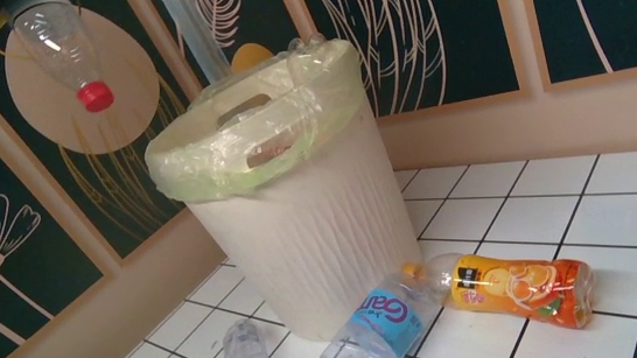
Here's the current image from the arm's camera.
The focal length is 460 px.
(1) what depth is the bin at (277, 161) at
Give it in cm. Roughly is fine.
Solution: 43
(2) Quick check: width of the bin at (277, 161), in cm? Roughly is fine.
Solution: 22
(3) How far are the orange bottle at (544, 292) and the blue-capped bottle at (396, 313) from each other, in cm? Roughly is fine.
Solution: 14
